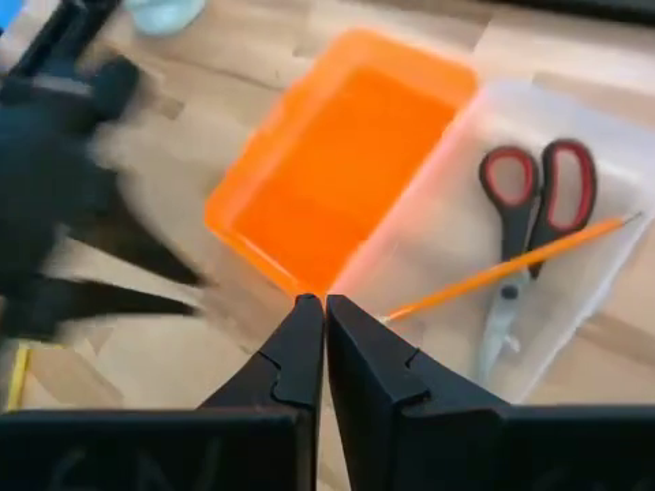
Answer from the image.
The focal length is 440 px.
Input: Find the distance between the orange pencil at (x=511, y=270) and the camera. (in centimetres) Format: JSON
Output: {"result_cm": 31.4}
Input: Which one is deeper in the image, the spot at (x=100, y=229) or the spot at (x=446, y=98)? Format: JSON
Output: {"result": "spot at (x=446, y=98)"}
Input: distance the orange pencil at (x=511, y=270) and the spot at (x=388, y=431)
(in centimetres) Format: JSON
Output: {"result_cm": 27.5}
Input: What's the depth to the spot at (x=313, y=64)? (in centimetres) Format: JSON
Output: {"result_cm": 43.5}
